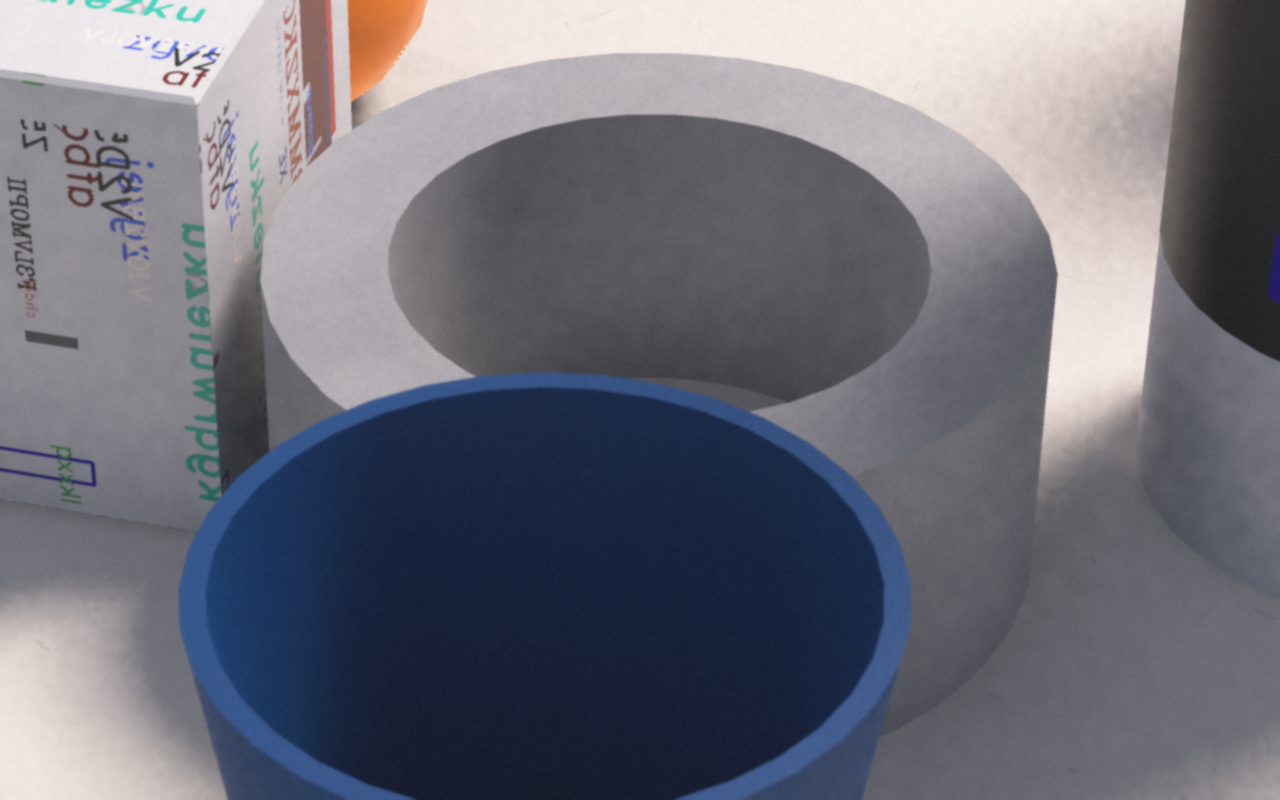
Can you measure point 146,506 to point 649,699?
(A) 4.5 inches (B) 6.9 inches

(A) 4.5 inches

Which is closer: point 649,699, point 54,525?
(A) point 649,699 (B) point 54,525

(A) point 649,699

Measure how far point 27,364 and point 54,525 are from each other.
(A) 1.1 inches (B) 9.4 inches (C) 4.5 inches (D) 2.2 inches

(A) 1.1 inches

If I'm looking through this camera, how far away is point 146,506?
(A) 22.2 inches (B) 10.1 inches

(A) 22.2 inches

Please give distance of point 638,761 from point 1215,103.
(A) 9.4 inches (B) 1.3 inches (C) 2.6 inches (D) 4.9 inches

(D) 4.9 inches

